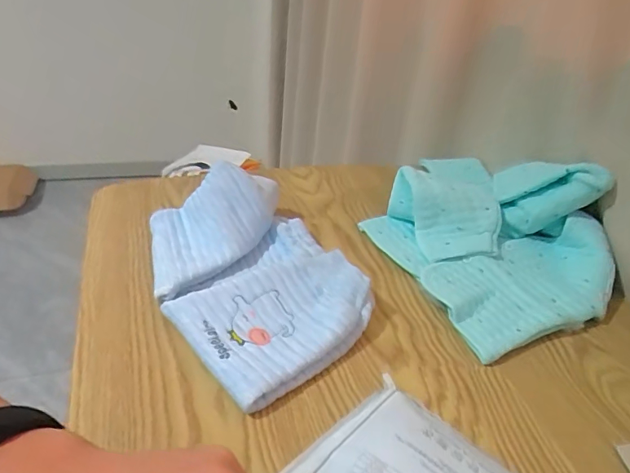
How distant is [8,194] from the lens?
1867mm

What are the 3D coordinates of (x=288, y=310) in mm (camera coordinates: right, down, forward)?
(-25, 69, 428)

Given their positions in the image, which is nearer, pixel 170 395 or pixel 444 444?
pixel 444 444

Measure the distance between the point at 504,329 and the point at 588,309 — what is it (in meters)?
0.106

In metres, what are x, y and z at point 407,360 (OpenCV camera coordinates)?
(0.086, 0.115, 0.427)

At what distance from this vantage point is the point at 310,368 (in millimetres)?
388

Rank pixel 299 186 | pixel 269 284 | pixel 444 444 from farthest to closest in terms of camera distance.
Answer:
pixel 299 186, pixel 269 284, pixel 444 444

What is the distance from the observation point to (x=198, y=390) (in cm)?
36.5

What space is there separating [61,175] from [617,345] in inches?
88.21

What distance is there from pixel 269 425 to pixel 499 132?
865 millimetres

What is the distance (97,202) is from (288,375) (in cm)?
36.5

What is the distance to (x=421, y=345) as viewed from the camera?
17.38 inches

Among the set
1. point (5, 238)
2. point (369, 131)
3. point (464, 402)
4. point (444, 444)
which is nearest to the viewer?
point (444, 444)

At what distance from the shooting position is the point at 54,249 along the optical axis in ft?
5.558

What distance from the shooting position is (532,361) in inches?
17.45

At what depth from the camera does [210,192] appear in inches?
20.09

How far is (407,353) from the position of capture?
43.2 cm

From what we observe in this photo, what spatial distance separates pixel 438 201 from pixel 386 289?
0.144 meters

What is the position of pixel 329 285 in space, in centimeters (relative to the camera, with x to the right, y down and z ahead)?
(1.4, 4.8, 44.8)

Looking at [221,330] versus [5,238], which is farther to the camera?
[5,238]

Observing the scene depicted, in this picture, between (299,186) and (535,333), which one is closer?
(535,333)

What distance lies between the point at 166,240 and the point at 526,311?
39.5 centimetres

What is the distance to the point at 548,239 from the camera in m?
0.613
